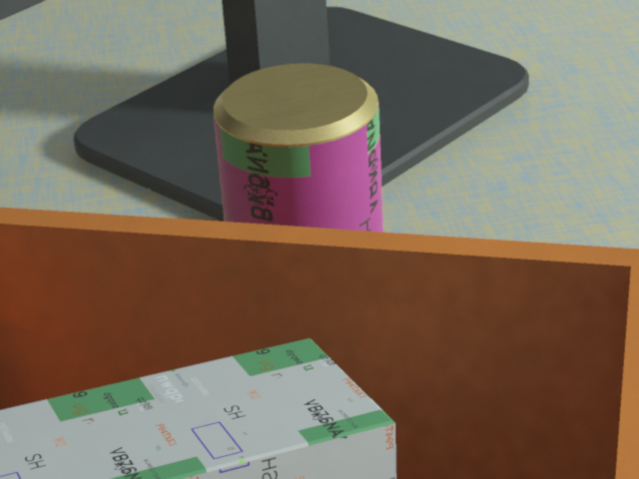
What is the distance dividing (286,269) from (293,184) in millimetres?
73

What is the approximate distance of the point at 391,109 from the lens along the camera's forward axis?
2.771ft

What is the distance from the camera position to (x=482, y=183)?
79.2 cm

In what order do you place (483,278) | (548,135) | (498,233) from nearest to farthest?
1. (483,278)
2. (498,233)
3. (548,135)

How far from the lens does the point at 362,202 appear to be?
620mm

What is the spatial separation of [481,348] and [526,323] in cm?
1.9

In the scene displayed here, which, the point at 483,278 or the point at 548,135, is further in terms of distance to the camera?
the point at 548,135

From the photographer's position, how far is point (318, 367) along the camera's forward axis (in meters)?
0.479

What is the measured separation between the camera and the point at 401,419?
22.12 inches

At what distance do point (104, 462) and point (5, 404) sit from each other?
7.00 inches

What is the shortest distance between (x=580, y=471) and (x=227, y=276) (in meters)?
0.145

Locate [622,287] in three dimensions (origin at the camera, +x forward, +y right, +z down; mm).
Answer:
(512, 100, 16)

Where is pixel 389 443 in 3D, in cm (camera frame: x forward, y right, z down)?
(44.9, 2.0, 5.9)

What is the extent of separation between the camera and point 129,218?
1.804ft

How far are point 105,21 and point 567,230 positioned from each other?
37.4 cm

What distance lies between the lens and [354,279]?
533mm

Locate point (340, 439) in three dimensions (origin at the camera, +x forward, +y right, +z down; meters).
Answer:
(0.441, 0.006, 0.057)

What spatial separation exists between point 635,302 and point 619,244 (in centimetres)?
25.2

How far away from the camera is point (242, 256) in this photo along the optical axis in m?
0.537

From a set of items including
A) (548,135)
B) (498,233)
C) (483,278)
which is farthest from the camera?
(548,135)

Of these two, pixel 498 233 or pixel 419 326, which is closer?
pixel 419 326

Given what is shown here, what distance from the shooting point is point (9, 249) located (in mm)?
557
